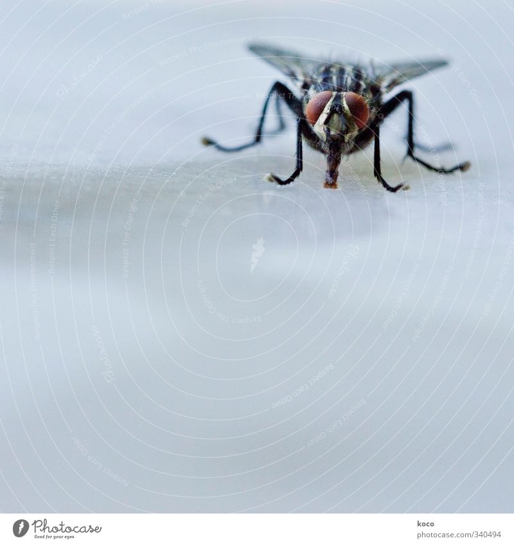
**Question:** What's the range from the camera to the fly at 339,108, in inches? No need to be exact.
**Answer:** 2 inches

